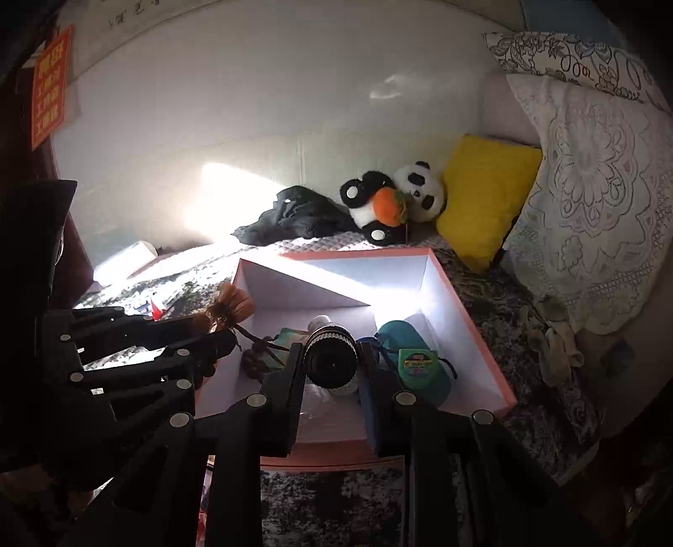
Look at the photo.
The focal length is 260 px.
Give me the range from the camera to pixel (x=173, y=216). I need it in millimeters. Just the number.
=> 753
Tell me the distance between pixel (x=312, y=184) and pixel (x=295, y=134). I need it in millimeters. Just the number.
=> 170
I want to know how far pixel (x=327, y=252) is from the camera. I need it in millimeters. Just the number.
=> 444
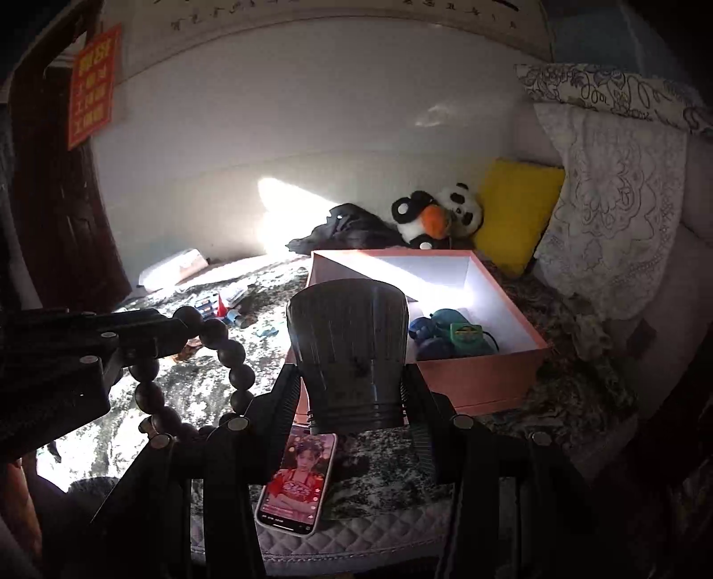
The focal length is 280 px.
Give me the range from the camera to pixel (x=249, y=189). I need it in millimeters. Just the number.
=> 827
Tell me the distance between pixel (x=298, y=75) and pixel (x=249, y=189). I need it in millimeters. Just the number.
=> 427
I want to know how far pixel (x=228, y=120) is from the camera. I need it in millimeters. Just the number.
=> 692
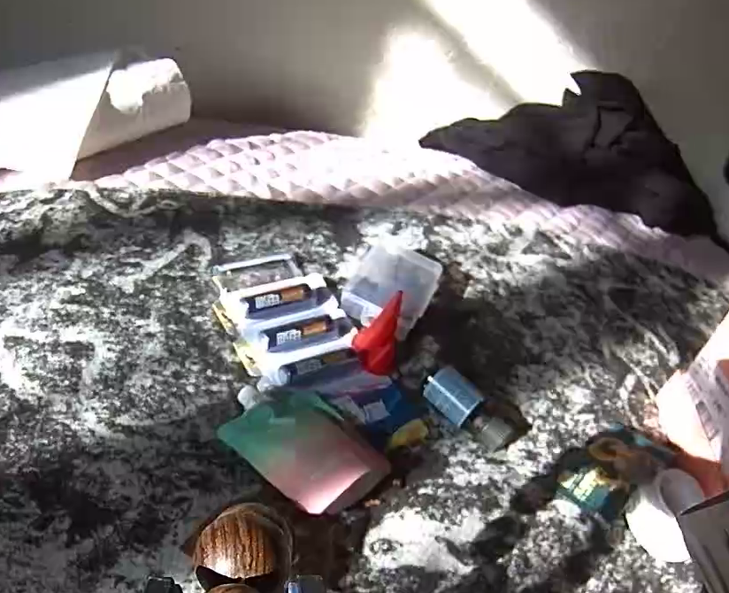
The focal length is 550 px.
Give me the range from the camera to pixel (x=274, y=195). I need it in millimeters. Just the number.
=> 507
Tell me the distance between pixel (x=48, y=212) and pixel (x=241, y=319). I need it in millimeters. Just the number.
=> 178
I want to know how far pixel (x=657, y=240) is from the camera. I need it in millimeters. Just the number.
=> 657
